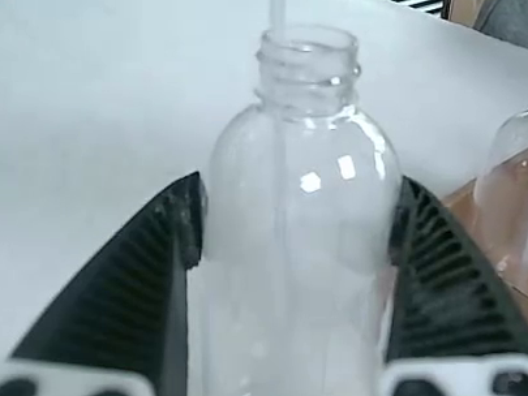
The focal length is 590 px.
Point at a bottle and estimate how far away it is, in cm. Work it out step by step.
Position in the image: (305, 176)
Edges: (206, 227), (387, 241)
Size in pixels = √((387 − 206)² + (241 − 227)²) = 182 px
Physical size ≈ 4.1 cm
Distance = focal length × physical size ÷ size in pixels = 590 × 4.1 ÷ 182 = 13.3 cm
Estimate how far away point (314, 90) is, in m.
0.121
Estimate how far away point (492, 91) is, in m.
0.440
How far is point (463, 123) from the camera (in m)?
0.394
